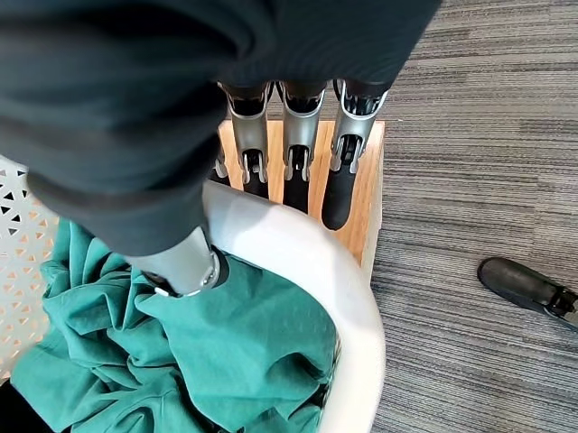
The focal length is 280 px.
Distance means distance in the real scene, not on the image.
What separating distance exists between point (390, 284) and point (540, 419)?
0.309m

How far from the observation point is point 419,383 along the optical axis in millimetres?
512

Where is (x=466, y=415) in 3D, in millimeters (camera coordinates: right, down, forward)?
(328, 318, 485)

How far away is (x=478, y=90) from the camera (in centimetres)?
52.3

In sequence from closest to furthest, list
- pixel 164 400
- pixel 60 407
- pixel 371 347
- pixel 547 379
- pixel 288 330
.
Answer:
pixel 371 347
pixel 288 330
pixel 164 400
pixel 60 407
pixel 547 379

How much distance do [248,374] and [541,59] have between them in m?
0.715

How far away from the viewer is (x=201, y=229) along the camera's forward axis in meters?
0.067

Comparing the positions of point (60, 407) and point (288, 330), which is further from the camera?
point (60, 407)

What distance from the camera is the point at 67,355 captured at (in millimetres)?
195

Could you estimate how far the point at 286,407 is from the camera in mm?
129

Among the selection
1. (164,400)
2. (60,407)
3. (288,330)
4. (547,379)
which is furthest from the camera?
(547,379)

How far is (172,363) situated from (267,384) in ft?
0.200

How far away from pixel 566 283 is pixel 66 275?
2.191 feet

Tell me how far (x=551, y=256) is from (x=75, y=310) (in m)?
0.646

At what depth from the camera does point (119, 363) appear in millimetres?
162

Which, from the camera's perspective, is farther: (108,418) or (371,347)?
(108,418)

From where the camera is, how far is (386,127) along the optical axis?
1.848ft

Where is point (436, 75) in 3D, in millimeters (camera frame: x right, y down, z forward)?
(309, -296, 545)

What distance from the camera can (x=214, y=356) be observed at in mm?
128

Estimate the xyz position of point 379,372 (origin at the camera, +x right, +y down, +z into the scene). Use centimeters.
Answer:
(2.5, 3.4, 6.9)

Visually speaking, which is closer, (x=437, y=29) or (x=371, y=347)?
(x=371, y=347)

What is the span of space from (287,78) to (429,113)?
592 millimetres

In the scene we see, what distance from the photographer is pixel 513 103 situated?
1.657 ft
